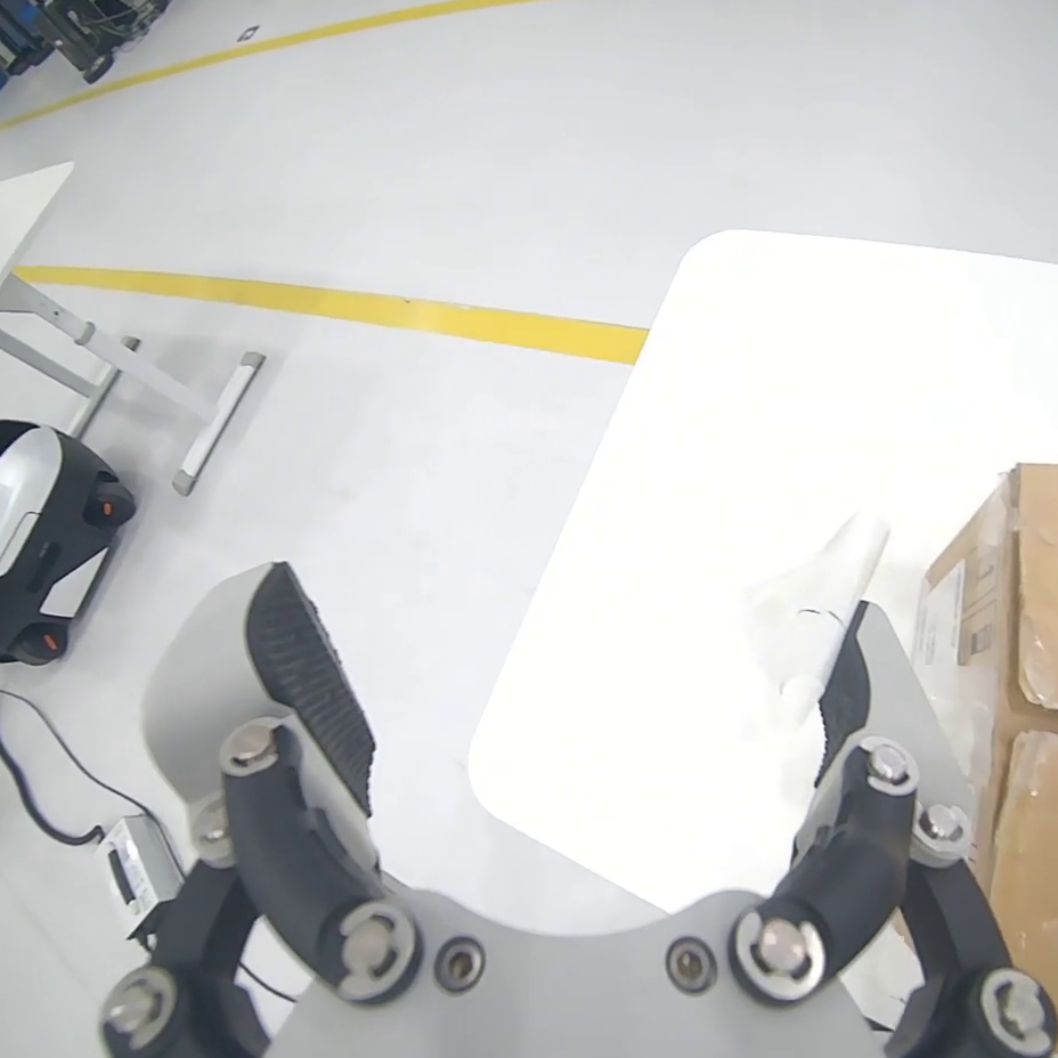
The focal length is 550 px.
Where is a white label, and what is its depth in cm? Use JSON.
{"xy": [940, 619], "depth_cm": 33.1}
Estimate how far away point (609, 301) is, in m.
1.335
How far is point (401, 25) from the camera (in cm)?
204.8
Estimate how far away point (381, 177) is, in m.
1.759
